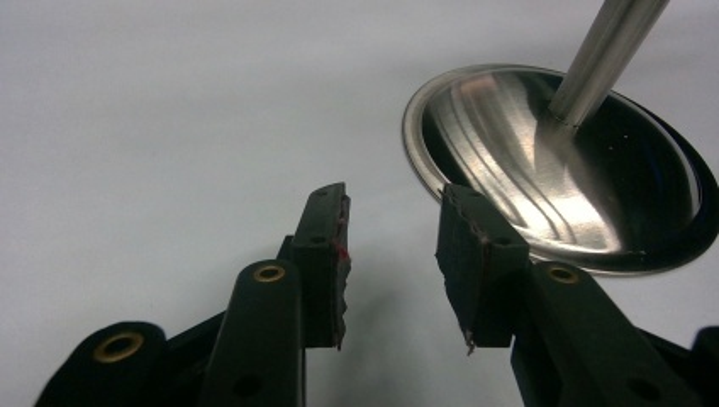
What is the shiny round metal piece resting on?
A pale, plain surface
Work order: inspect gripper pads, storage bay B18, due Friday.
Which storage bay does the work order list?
B18
Check whether the distance from the camera to the spot at (x=239, y=46) exceeds 20 in. Format: JSON
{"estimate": false}
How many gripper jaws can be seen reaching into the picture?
Two jaws
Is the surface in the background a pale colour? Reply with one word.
Yes
Which one is less deep in the scene, the spot at (x=541, y=104) or the spot at (x=248, y=153)? Format: JSON
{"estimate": "spot at (x=248, y=153)"}
Checking: how far is the straight metal pole at (x=601, y=58) from my camera right now, in inches? Format: JSON
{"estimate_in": 5.7}
